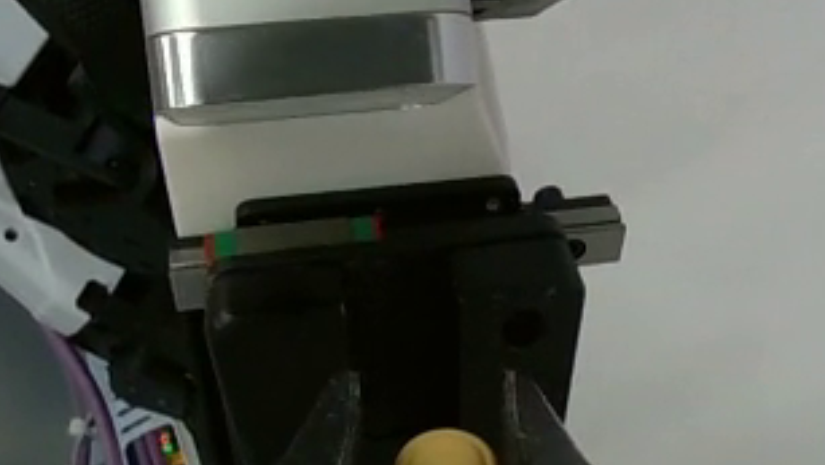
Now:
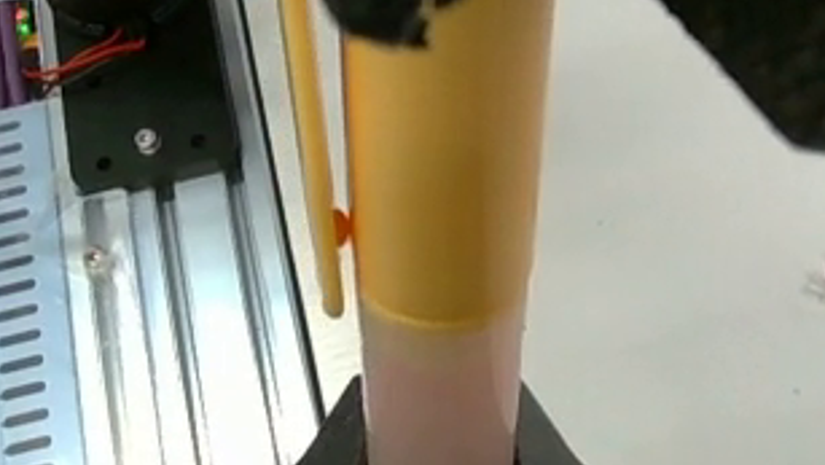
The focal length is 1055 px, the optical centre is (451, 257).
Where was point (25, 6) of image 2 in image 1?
[167, 432]
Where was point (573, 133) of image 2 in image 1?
[652, 437]
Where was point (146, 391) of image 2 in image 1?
out of view
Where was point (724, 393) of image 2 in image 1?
out of view
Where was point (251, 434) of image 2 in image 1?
out of view
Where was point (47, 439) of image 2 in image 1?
out of view
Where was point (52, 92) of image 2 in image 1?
out of view
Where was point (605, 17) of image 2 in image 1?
[653, 327]
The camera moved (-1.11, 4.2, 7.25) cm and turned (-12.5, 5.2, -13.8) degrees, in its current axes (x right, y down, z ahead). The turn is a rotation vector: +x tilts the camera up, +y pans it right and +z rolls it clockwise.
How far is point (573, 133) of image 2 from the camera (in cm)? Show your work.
Same point in image 1: (652, 437)
Lens distortion: small
Corrected for the turn = (652, 437) rotated by (12.5, -5.2, 13.8) degrees = (532, 236)
Disparity in y = 236 - 133 = 103 px
Pixels from centre = 236 - 257 = -21 px
Depth = (focal length * move down - pixels from centre * move ahead) / disparity = (1055 * 4.2 - (-21) * 7.25) / 103 = (4431 - (-152.25)) / 103 = 4583.25 / 103 = 44.5 cm
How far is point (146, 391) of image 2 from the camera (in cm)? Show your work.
Same point in image 1: out of view, so can't triangulate
Depth by eye: about 40.8 cm
